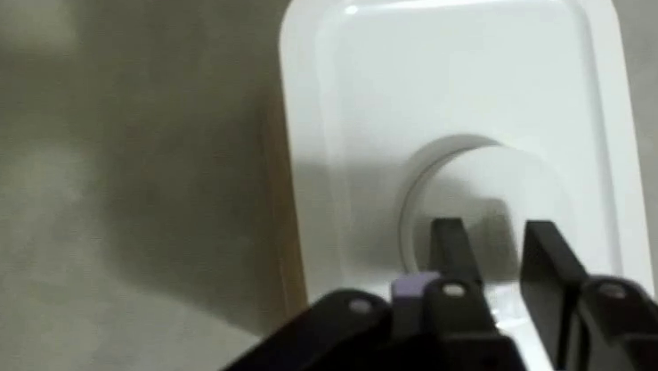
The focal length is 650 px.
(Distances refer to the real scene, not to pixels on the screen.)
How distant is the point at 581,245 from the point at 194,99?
0.689 ft

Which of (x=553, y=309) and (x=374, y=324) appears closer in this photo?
(x=374, y=324)

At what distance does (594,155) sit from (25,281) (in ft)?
0.857

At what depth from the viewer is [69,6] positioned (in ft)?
1.061

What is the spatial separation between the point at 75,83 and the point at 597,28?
24.1 centimetres

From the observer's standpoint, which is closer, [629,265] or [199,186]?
[629,265]

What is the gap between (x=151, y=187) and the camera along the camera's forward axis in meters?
0.328

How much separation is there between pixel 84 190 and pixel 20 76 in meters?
0.060

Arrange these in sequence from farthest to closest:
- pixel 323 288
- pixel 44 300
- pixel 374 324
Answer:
pixel 44 300
pixel 323 288
pixel 374 324

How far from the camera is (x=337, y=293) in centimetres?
12.1

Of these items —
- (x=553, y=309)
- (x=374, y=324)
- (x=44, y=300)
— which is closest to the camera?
(x=374, y=324)

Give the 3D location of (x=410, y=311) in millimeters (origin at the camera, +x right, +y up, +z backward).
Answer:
(16, -25, -126)

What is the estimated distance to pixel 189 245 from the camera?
33.1 centimetres

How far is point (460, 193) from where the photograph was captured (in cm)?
18.0

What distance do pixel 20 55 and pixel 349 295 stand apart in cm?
26.2

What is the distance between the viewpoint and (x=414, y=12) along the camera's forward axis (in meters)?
0.183

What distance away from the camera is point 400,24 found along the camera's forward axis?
18.2 cm

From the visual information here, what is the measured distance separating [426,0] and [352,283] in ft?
0.268

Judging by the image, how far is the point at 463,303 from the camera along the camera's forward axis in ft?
0.394

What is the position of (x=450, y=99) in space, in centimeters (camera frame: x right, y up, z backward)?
(3.5, 2.5, -18.4)

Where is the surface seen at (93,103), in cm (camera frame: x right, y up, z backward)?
(-11.2, 3.9, -32.5)

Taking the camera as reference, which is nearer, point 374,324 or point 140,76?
point 374,324

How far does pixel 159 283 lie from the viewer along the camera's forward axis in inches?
12.94
